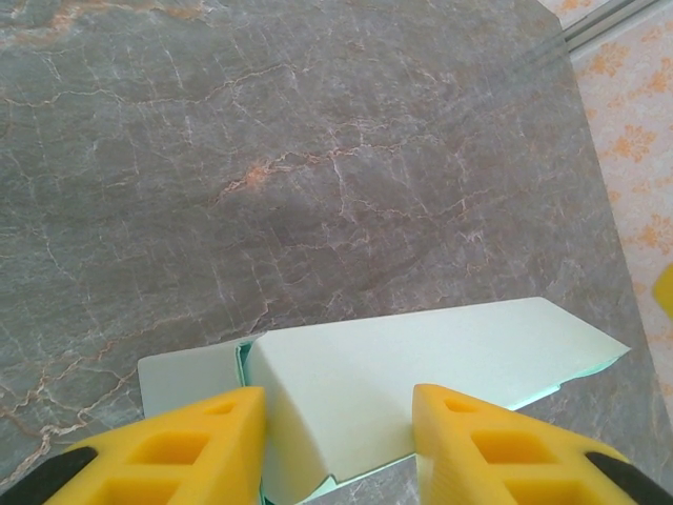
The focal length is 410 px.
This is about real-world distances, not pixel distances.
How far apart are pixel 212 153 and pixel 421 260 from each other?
0.540ft

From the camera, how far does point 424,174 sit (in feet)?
1.09

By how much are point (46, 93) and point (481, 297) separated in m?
0.31

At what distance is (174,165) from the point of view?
207 millimetres

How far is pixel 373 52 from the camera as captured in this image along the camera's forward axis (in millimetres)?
329

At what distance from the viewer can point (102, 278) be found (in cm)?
17.6

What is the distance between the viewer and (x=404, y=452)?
8.6cm

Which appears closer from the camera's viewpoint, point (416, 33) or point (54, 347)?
point (54, 347)

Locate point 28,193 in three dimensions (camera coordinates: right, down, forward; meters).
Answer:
(-0.123, -0.025, 0.167)

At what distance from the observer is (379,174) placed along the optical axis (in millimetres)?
299

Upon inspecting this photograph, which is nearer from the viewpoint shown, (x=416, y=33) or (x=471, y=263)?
(x=471, y=263)

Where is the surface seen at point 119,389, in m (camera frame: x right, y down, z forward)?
(-0.088, 0.057, 0.170)

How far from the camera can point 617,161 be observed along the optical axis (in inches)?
24.58

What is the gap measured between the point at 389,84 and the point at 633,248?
49.8 centimetres

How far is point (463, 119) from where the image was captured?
38.9 cm

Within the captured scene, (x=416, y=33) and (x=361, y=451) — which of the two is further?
(x=416, y=33)

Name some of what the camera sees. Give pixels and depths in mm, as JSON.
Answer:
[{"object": "box", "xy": [421, 358], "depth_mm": 118}]

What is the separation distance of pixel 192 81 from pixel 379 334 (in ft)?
0.59
